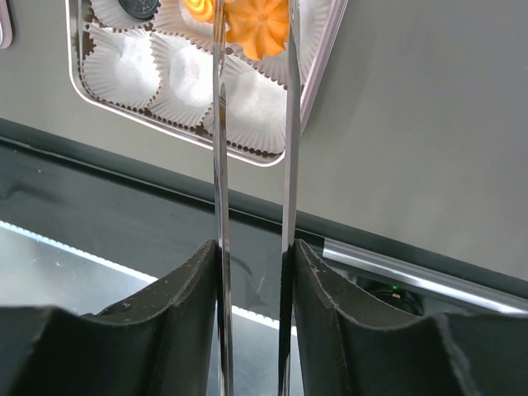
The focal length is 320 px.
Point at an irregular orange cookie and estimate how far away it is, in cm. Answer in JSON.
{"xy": [257, 22], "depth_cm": 17.2}
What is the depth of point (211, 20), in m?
0.24
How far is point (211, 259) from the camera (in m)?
0.12
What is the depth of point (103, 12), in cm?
24.6
